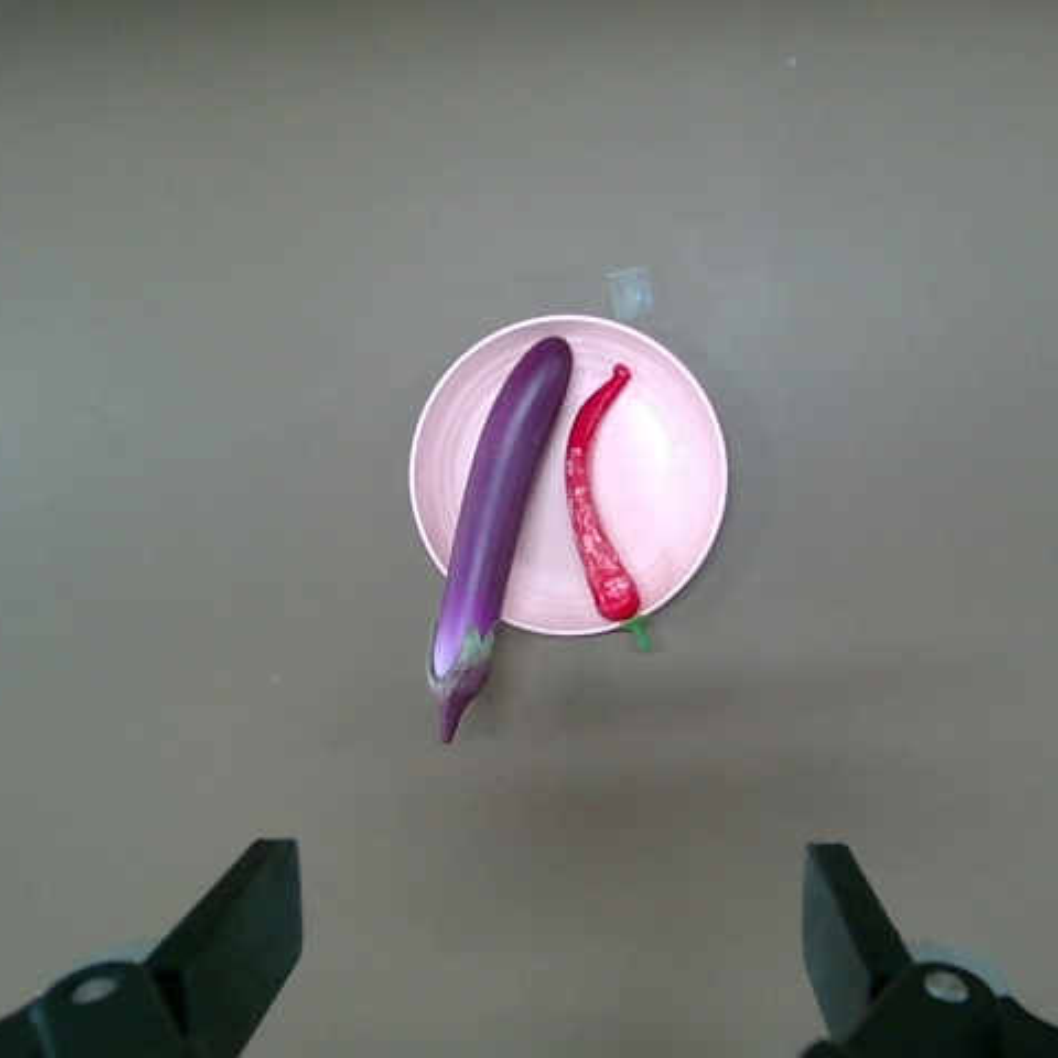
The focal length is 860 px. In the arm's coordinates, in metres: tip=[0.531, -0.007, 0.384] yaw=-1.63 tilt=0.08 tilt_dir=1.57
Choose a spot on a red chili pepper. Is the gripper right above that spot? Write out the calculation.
Red chili pepper: pixel (613, 589)
Going straight down, the gripper lands at: (642, 581)
Gap right in the image ≈ -0.016 m
Gap up in the image ≈ -0.002 m
Image right, in the arm's axes = (cos(yaw), sin(yaw)) = (cos(-1.63), sin(-1.63)) = (-0.059, -0.998)
Image up, in the arm's axes = (-sin(yaw), cos(yaw)) = (0.998, -0.059)
Move = gap right * image right + gap up * image up = -0.016 * (-0.059, -0.998) + (-0.002) * (0.998, -0.059) = (-0.001, 0.016) m
New position = tip + move = (0.531, -0.007) + (-0.001, 0.016) = (0.530, 0.009) m
Length of the move = sqrt((-0.001)^2 + 0.016^2) = 0.016 m
Lined up (within 0.02 m)? 0.016 < 0.02, so yes
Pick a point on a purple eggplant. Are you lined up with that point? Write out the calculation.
Purple eggplant: pixel (521, 419)
Going straight down, the gripper lands at: (642, 581)
Gap right in the image ≈ -0.070 m
Gap up in the image ≈ 0.101 m
Image right, in the arm's axes = (cos(yaw), sin(yaw)) = (cos(-1.63), sin(-1.63)) = (-0.059, -0.998)
Image up, in the arm's axes = (-sin(yaw), cos(yaw)) = (0.998, -0.059)
Move = gap right * image right + gap up * image up = -0.070 * (-0.059, -0.998) + 0.101 * (0.998, -0.059) = (0.105, 0.064) m
New position = tip + move = (0.531, -0.007) + (0.105, 0.064) = (0.636, 0.057) m
Length of the move = sqrt(0.105^2 + 0.064^2) = 0.123 m
Lined up (within 0.02 m)? 0.123 >= 0.02, so no
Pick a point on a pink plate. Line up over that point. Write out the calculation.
Pink plate: pixel (657, 457)
Going straight down, the gripper lands at: (642, 581)
Gap right in the image ≈ 0.010 m
Gap up in the image ≈ 0.078 m
Image right, in the arm's axes = (cos(yaw), sin(yaw)) = (cos(-1.63), sin(-1.63)) = (-0.059, -0.998)
Image up, in the arm's axes = (-sin(yaw), cos(yaw)) = (0.998, -0.059)
Move = gap right * image right + gap up * image up = 0.010 * (-0.059, -0.998) + 0.078 * (0.998, -0.059) = (0.077, -0.015) m
New position = tip + move = (0.531, -0.007) + (0.077, -0.015) = (0.608, -0.022) m
Length of the move = sqrt(0.077^2 + (-0.015)^2) = 0.078 m
Lined up before moving (within 0.02 m)? 0.078 >= 0.02, so no
